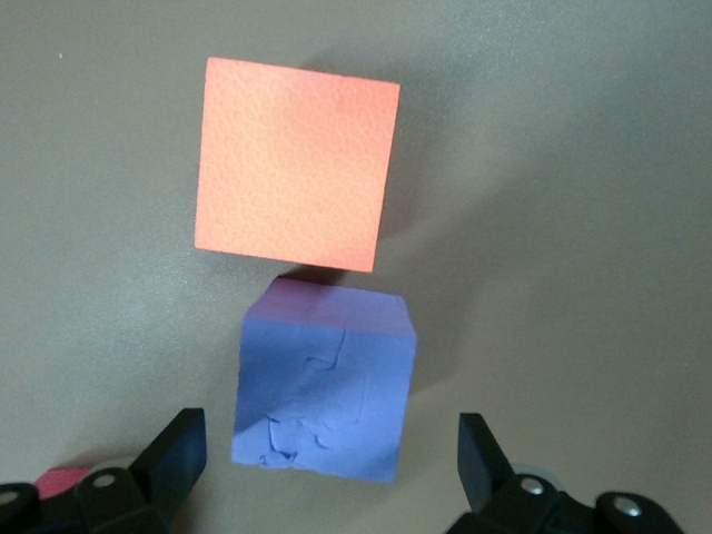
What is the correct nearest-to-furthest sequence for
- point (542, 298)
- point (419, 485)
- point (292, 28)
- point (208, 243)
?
point (208, 243), point (292, 28), point (542, 298), point (419, 485)

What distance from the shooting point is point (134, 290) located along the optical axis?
0.210 metres

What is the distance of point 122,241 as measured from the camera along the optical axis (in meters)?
0.205

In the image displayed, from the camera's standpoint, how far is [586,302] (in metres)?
0.207

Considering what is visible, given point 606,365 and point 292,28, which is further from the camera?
point 606,365

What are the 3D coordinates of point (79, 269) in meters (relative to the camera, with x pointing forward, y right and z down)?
(0.209, -0.137, -0.001)

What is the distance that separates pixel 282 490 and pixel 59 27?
0.246 m

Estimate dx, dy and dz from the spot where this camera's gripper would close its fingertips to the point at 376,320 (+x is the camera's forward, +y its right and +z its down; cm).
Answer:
(0.1, 1.7, -4.3)

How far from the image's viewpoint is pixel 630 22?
7.15 inches

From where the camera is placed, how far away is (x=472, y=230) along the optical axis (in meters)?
0.201

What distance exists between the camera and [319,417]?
15.7 centimetres

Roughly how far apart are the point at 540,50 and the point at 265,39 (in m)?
0.119

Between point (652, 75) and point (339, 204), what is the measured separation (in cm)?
15.5

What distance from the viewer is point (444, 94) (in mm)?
189

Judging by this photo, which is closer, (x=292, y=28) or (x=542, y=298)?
(x=292, y=28)

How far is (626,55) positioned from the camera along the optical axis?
0.184m

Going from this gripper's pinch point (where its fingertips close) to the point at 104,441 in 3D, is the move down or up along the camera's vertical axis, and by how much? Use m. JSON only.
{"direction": "down", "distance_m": 0.028}

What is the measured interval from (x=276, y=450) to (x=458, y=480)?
0.118 m

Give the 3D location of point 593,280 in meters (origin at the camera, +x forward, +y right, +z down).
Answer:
(0.205, 0.112, 0.004)

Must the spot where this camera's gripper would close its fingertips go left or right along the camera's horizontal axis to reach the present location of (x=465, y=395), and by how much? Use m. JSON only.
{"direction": "right", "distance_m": 0.064}

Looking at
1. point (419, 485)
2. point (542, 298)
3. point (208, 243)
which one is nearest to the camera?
point (208, 243)

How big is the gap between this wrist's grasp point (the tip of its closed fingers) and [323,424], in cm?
1.0

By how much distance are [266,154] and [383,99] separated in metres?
0.040

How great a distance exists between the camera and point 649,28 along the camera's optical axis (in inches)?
7.16

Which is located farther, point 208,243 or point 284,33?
point 284,33

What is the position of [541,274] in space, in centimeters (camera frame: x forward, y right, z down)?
(20.5, 8.6, 0.1)

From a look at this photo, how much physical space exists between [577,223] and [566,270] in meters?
0.023
